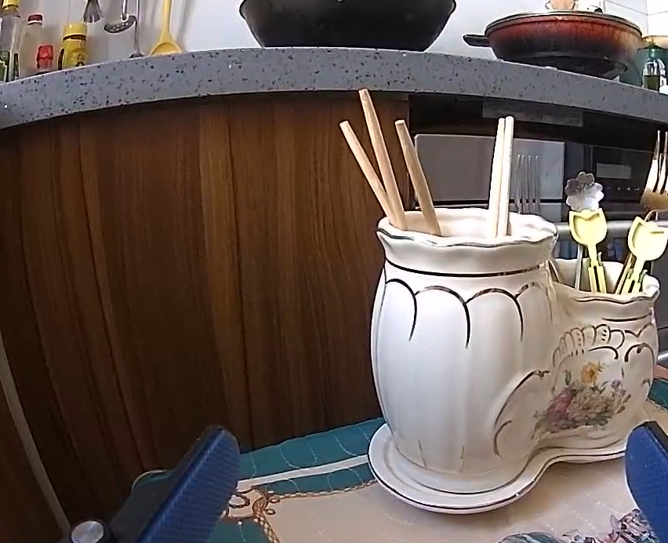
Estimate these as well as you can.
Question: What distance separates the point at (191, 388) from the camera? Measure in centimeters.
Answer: Approx. 49.6 centimeters

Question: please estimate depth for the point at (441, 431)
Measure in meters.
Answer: Approx. 0.208 meters

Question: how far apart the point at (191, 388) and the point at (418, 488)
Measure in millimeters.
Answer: Approx. 331 millimeters

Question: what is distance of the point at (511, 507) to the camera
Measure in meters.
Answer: Approx. 0.229 meters

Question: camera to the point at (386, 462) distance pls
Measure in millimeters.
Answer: Approx. 251 millimeters

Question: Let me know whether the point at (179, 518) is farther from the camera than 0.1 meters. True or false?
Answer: False

